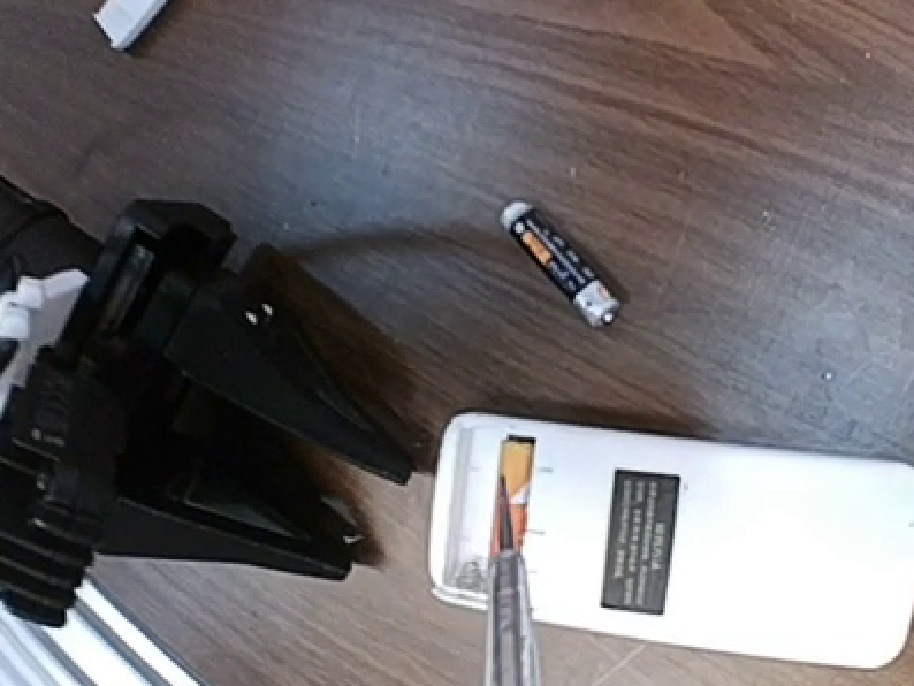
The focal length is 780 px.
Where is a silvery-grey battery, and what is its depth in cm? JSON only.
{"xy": [549, 249], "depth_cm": 21.6}
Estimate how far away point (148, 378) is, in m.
0.183
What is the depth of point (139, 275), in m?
0.184
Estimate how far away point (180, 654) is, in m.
0.256
